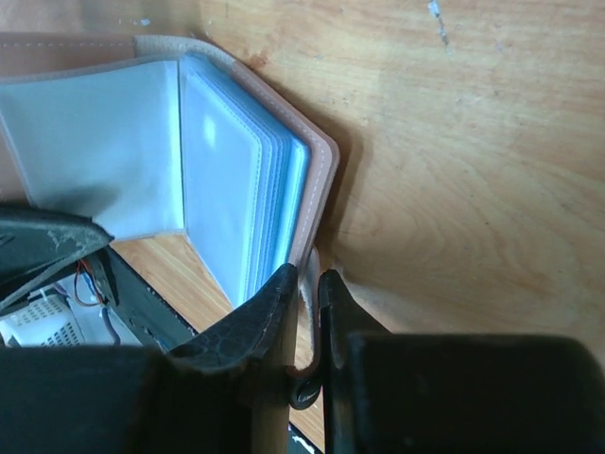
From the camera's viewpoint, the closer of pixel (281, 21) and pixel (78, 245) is pixel (281, 21).
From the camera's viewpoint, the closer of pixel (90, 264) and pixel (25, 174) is pixel (25, 174).
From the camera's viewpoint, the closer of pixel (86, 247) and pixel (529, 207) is pixel (529, 207).
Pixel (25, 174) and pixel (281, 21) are 0.112 m apart.
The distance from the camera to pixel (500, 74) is 0.083 m.
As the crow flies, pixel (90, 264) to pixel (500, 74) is 0.474 m.
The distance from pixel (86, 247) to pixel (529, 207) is 0.170 m.
